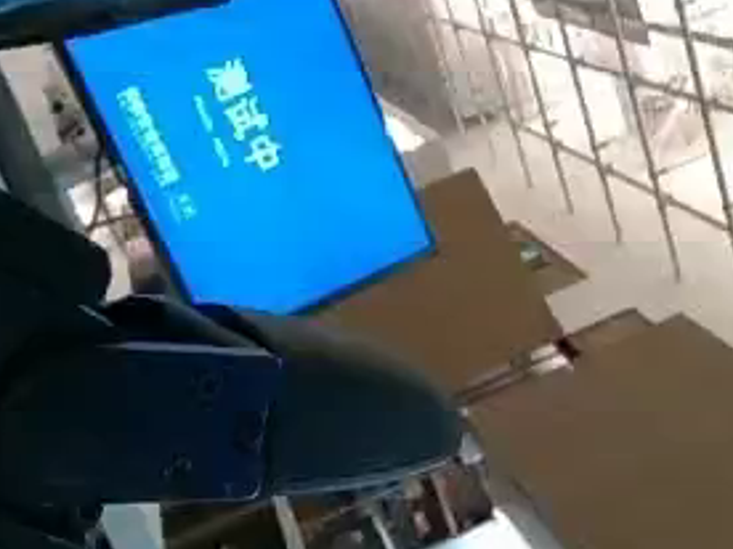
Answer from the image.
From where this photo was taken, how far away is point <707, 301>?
433.6 cm
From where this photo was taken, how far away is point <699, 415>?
325.5 cm
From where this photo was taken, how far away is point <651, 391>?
341.2 cm
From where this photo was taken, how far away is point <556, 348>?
410.0 cm
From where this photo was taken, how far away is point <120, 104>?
128.2 cm
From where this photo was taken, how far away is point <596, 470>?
315.9 cm
